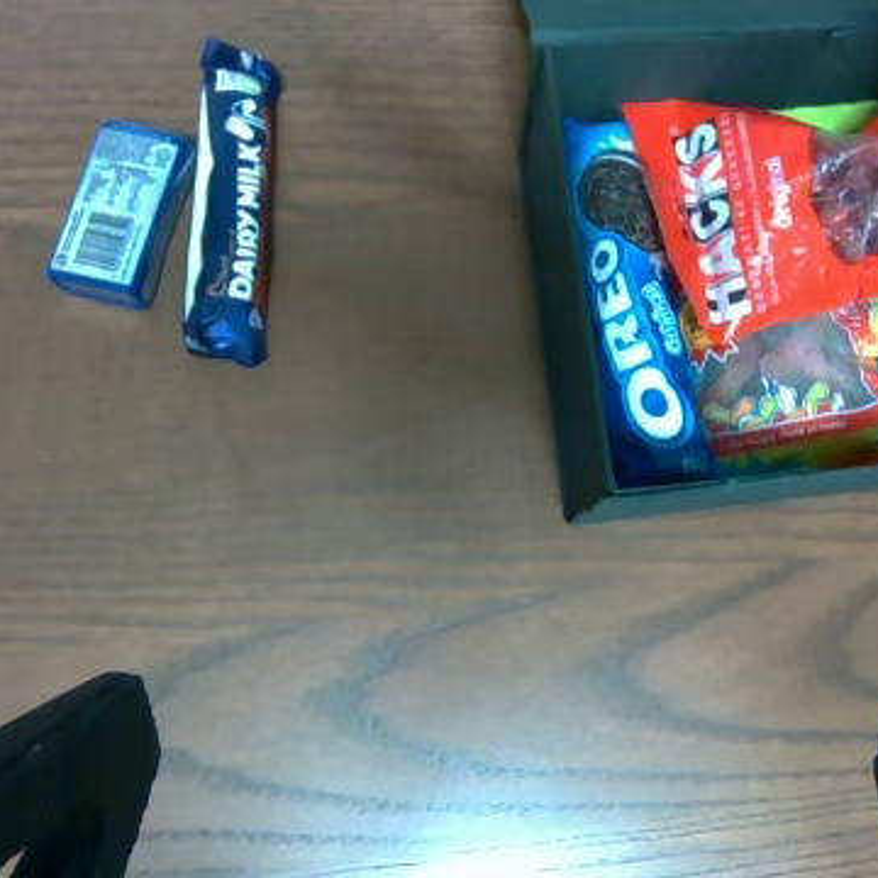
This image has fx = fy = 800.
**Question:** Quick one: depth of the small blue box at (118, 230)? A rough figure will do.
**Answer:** The small blue box at (118, 230) lies at roughly 13 inches from the camera.

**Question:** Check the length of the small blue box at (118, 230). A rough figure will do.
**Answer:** At its longest, the small blue box at (118, 230) measures roughly 3 inches.

